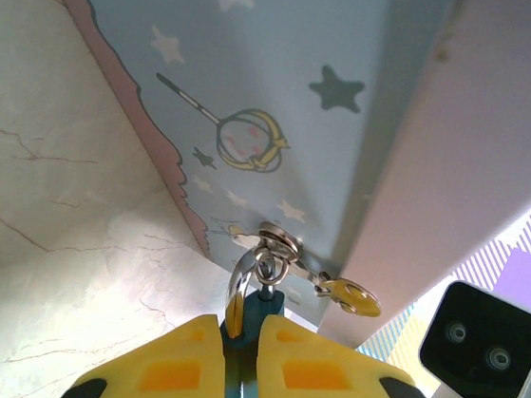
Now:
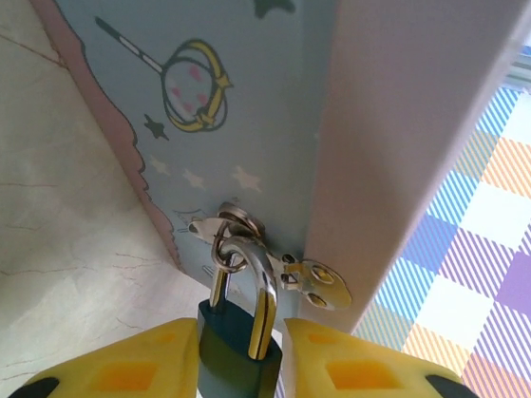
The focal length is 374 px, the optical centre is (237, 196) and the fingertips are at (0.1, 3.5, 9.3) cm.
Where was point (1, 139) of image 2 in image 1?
[52, 112]
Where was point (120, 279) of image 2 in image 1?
[146, 261]
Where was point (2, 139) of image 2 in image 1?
[53, 112]
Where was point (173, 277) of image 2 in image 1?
[192, 261]
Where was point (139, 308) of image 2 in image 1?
[160, 290]
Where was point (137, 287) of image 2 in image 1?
[160, 269]
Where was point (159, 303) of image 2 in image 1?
[178, 286]
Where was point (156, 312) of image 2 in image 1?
[175, 295]
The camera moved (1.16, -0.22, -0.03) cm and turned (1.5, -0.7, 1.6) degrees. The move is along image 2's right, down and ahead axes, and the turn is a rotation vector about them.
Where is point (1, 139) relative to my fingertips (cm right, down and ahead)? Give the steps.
Same point in image 1: (52, 112)
Lens distortion: small
With the camera's turn undone = (52, 112) rotated by (-1.5, 0.7, -1.6) degrees = (57, 128)
Parallax in x = 57 - 1 = 56 px
Pixels from centre = 57 - 237 = -180 px
Depth = (focal length × move right - pixels from centre × move ahead) / parallax = (374 × 1.16 - (-180) × (-0.03)) / 56 = (433.84 - 5.4) / 56 = 428.44 / 56 = 7.7 cm
Right of the camera = (x - centre x) × depth / focal length = (1 - 237) × 7.7 / 374 = -4.9 cm
Down from the camera = (y - centre y) × depth / focal length = (139 - 196) × 7.7 / 374 = -1.2 cm
Offset = (right, down, depth) - fingertips = (-4.9, -1.2, 7.7) - (0.1, 3.5, 9.3) = (-5.0, -4.7, -1.6) cm
Is that point where the fingertips would close? no
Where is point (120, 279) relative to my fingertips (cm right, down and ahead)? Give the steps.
Same point in image 1: (146, 261)
Lens distortion: small
With the camera's turn undone = (146, 261) rotated by (-1.5, 0.7, -1.6) degrees = (152, 273)
Parallax in x = 152 - 120 = 32 px
Pixels from centre = 152 - 237 = -85 px
Depth = (focal length × move right - pixels from centre × move ahead) / parallax = (374 × 1.16 - (-85) × (-0.03)) / 32 = (433.84 - 2.55) / 32 = 431.29 / 32 = 13.5 cm
Right of the camera = (x - centre x) × depth / focal length = (120 - 237) × 13.5 / 374 = -4.2 cm
Down from the camera = (y - centre y) × depth / focal length = (279 - 196) × 13.5 / 374 = 3.0 cm
Offset = (right, down, depth) - fingertips = (-4.2, 3.0, 13.5) - (0.1, 3.5, 9.3) = (-4.3, -0.5, 4.2) cm
Is that point where the fingertips would close? no
